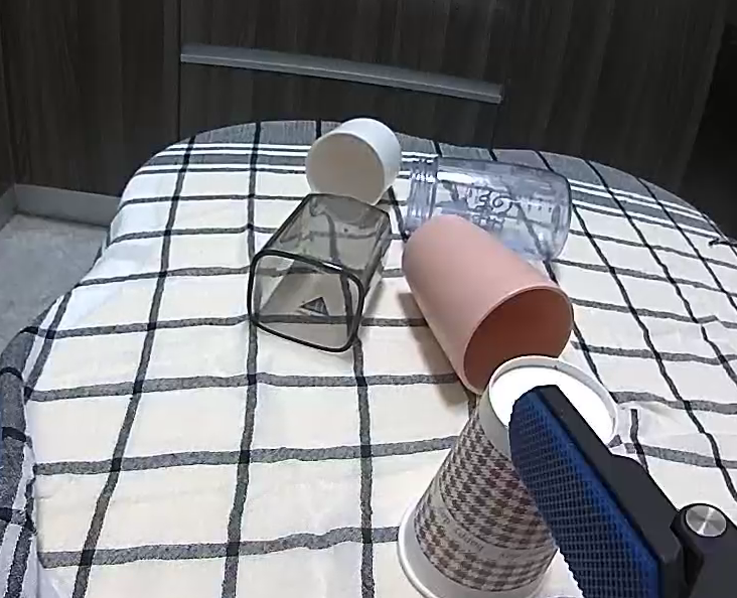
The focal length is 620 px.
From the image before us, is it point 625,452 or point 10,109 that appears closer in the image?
point 625,452

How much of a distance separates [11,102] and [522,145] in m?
1.051

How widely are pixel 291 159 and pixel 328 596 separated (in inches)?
16.79

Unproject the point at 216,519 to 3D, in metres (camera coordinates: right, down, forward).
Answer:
(-0.064, 0.101, 0.260)

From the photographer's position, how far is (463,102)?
1089 millimetres

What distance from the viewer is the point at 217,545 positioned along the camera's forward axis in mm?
249

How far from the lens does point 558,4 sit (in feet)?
3.197

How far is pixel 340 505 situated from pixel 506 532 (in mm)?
90

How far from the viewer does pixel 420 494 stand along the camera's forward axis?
0.292 metres

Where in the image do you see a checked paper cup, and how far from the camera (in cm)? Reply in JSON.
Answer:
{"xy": [482, 514], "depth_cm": 21.8}

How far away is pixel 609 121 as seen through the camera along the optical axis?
1.099m

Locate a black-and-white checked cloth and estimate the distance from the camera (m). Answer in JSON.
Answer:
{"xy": [243, 438], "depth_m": 0.301}

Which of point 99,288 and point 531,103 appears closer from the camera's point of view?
point 99,288

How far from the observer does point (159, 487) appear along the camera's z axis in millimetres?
266

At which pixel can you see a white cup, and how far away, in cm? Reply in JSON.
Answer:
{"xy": [351, 157], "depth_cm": 48.0}

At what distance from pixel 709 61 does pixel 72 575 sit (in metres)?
1.227

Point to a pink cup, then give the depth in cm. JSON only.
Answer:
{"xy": [482, 296], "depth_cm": 32.9}

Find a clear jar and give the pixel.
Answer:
(493,206)

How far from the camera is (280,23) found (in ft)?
3.313

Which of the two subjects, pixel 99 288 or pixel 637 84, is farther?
pixel 637 84

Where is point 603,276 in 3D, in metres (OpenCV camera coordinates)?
(0.196, -0.014, 0.489)

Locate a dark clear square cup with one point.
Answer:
[318, 277]

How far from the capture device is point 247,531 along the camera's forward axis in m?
0.258
